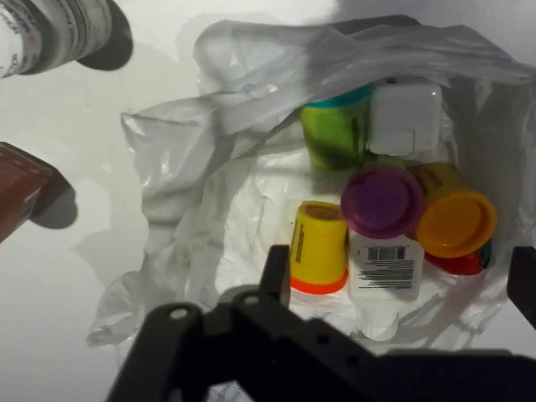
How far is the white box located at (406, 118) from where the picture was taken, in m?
Approximately 0.250 m
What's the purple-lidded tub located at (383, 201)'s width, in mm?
Approximately 51 mm
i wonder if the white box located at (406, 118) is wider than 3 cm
Yes
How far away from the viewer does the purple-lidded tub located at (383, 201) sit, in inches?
Approximately 10.0 in
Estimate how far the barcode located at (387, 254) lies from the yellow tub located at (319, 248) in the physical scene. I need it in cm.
Approximately 5.0 cm
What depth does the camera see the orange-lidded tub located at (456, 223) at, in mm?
Approximately 260 mm
